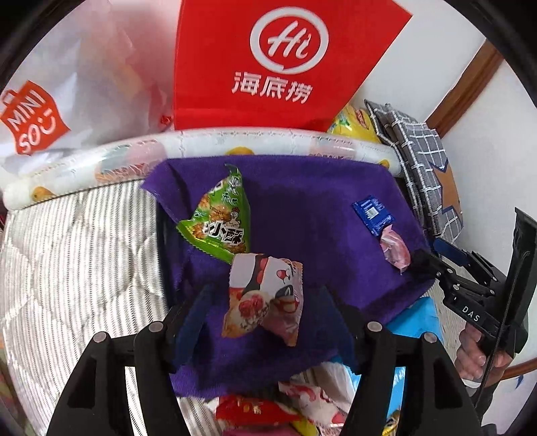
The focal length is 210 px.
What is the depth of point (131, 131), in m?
0.179
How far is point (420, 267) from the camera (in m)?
0.223
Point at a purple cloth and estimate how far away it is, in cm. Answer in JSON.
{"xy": [301, 199], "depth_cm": 24.2}
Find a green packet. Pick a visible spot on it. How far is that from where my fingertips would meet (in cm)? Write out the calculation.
Where the fingertips would meet: at (264, 287), depth ≈ 13.1 cm
Green packet: at (217, 229), depth ≈ 16.6 cm
Ahead = object depth − fingertip depth = 16.6 − 13.1 = 3.5 cm
Right of the fingertips ≈ -3.9 cm
Down from the fingertips ≈ -3.8 cm
Straight-line distance = √(ahead² + right² + down²) = √(3.5² + (-3.9)² + (-3.8)²) = 6.5 cm
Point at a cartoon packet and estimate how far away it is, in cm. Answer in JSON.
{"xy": [265, 286], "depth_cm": 12.3}
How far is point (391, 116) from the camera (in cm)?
27.7
